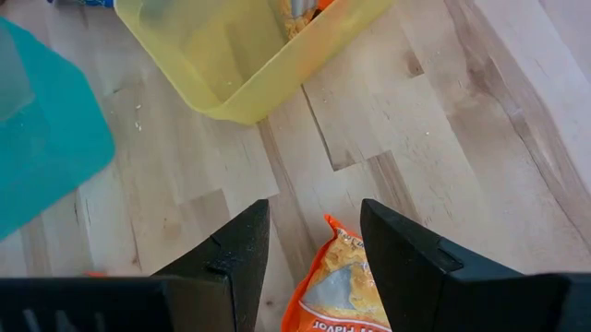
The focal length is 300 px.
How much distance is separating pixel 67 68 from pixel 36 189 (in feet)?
0.36

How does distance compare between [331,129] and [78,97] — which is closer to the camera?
[331,129]

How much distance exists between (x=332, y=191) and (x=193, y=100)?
0.382ft

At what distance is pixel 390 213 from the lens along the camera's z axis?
0.310 feet

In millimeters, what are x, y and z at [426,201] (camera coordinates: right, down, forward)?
(91, 25, 205)

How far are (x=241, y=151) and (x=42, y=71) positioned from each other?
0.16 m

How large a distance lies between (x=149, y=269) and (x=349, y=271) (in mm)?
167

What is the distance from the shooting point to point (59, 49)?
0.30m

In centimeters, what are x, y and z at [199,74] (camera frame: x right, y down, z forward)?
(-8.0, -7.9, 25.8)

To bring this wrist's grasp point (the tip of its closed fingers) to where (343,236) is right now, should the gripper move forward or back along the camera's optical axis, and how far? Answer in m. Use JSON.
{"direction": "forward", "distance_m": 0.079}

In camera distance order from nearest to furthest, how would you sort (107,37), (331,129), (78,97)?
(331,129)
(78,97)
(107,37)

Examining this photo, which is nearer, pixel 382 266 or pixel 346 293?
pixel 382 266

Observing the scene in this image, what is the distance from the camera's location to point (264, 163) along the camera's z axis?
23.5 centimetres

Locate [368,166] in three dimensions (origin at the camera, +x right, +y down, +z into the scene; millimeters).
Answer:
(55, 1, 217)

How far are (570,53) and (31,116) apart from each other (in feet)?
1.49

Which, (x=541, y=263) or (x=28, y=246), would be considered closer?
(x=541, y=263)

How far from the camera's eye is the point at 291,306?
183 mm

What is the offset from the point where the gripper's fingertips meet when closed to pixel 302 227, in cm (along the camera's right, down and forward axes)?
(-0.4, 2.7, 11.2)

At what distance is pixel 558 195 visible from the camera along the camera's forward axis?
0.19m

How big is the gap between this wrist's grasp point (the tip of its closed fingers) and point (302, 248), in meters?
0.12

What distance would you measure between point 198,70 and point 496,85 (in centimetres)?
23.1

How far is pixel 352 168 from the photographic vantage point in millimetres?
219

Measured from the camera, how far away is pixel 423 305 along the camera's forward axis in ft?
0.22

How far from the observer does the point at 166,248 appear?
243 mm

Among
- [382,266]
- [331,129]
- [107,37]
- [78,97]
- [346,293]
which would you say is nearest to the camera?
[382,266]

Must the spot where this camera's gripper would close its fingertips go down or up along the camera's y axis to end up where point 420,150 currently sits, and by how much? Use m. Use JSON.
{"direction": "up", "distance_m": 0.029}

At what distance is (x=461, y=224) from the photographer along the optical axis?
19.8cm
